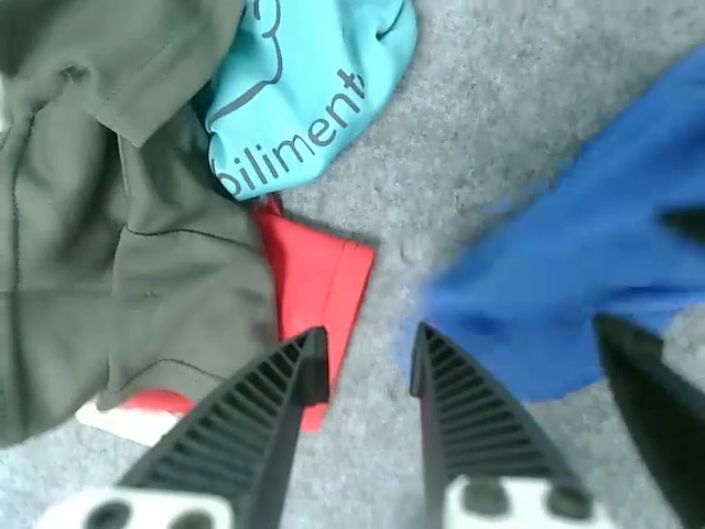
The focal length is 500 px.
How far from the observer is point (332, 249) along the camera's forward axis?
235 mm

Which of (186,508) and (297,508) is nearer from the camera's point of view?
(186,508)

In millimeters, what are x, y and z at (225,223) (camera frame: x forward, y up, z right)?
(223, 17, -52)

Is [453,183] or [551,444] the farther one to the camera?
[453,183]

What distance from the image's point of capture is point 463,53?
9.12 inches

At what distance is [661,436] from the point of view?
0.103 metres

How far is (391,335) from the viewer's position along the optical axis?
26.0 cm

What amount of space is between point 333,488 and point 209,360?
0.114 m

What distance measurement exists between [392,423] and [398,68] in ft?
0.581

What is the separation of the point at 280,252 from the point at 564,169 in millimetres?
141

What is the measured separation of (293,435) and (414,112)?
17.3 centimetres

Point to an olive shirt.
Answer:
(100, 198)

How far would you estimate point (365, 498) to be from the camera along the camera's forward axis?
27.9cm

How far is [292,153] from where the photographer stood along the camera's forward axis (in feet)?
0.731

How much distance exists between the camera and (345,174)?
24.7 centimetres

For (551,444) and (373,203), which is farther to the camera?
(373,203)

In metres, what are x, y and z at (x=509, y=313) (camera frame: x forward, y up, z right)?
(0.222, -0.024, 0.074)

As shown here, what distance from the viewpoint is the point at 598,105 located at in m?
0.235
